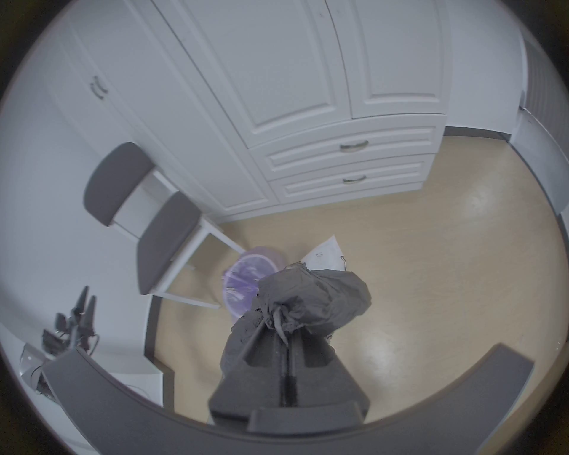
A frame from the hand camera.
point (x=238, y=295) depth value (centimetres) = 52.4
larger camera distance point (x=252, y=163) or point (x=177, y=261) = point (x=252, y=163)
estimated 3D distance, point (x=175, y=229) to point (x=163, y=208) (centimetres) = 25.6
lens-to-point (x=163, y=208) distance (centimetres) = 62.0
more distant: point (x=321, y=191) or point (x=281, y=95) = point (x=321, y=191)
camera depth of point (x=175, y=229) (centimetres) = 48.1
